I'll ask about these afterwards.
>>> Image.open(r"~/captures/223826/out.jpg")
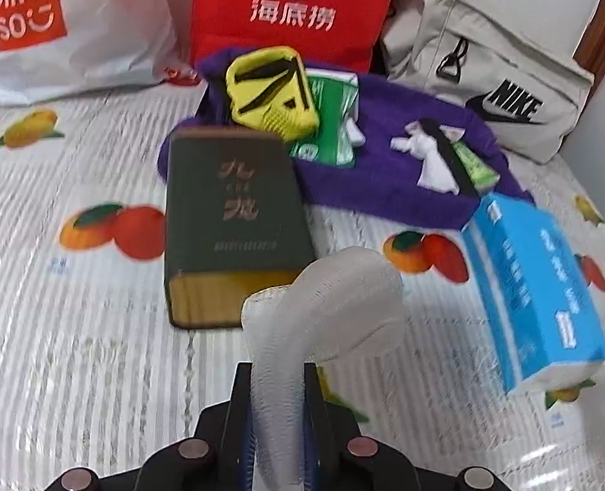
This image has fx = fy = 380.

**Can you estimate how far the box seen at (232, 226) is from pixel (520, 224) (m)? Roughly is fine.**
0.23 metres

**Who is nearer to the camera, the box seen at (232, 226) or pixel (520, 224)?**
the box seen at (232, 226)

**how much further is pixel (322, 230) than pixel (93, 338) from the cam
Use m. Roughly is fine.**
0.10 metres

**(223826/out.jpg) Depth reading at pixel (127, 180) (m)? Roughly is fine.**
0.28 metres

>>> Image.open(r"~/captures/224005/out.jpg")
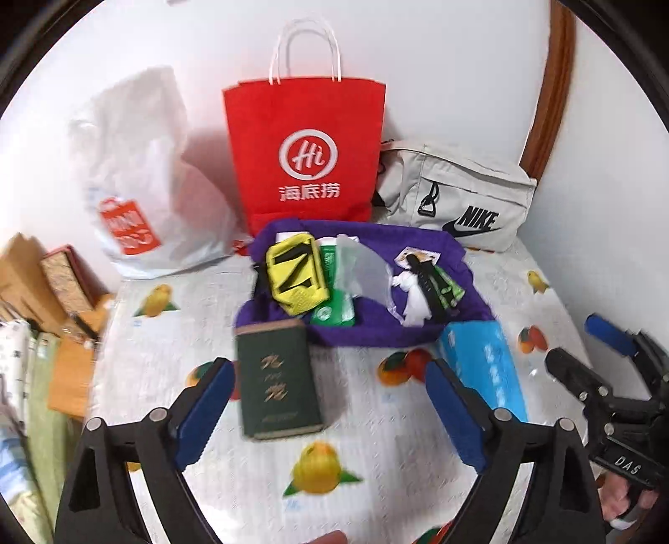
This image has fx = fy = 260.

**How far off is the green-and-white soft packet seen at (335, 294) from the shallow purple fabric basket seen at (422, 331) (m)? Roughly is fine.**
0.12 metres

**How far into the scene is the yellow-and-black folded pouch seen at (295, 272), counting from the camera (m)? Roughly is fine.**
0.34 metres

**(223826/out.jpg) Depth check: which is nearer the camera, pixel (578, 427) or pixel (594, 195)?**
pixel (578, 427)

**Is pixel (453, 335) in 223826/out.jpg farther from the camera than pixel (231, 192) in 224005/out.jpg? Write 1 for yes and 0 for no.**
0

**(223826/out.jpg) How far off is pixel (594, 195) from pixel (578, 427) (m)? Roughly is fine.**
0.59 metres

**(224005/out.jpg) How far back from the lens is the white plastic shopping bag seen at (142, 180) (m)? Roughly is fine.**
0.23 metres

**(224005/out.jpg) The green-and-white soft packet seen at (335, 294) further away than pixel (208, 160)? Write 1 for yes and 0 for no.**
0

